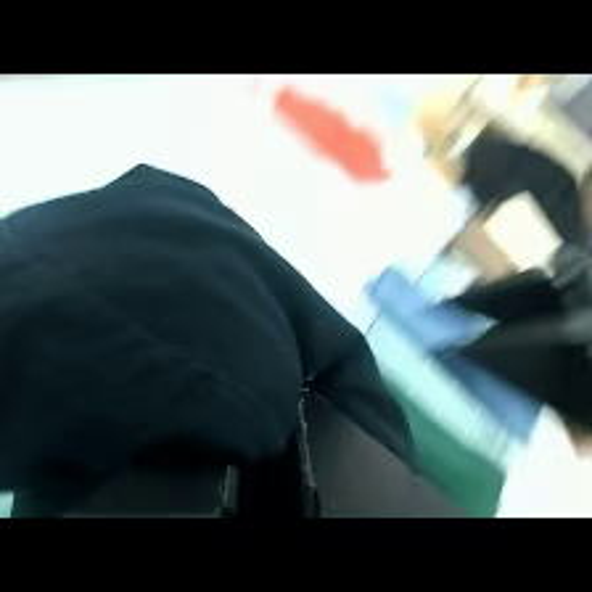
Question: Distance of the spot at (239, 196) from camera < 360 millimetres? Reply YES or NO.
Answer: NO

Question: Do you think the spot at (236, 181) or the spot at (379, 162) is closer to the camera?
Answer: the spot at (236, 181)

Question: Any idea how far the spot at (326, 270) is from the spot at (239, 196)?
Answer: 157 millimetres

